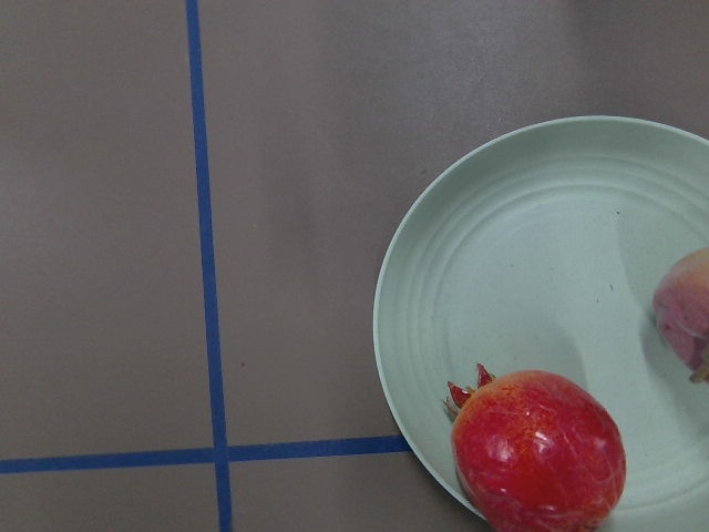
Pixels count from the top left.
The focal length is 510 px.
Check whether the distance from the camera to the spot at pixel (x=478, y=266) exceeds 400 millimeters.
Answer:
no
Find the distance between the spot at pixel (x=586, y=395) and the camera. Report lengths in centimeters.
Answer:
The range from the camera to the spot at pixel (x=586, y=395) is 24.5 centimeters.
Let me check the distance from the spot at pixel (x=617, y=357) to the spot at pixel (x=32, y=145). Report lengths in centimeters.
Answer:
Going straight from the spot at pixel (x=617, y=357) to the spot at pixel (x=32, y=145) covers 45.0 centimeters.
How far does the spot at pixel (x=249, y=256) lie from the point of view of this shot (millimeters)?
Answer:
The spot at pixel (x=249, y=256) appears at a camera distance of 352 millimeters.
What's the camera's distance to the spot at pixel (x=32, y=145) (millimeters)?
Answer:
The camera sees the spot at pixel (x=32, y=145) at a depth of 410 millimeters.
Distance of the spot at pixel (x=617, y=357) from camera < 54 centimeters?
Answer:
yes
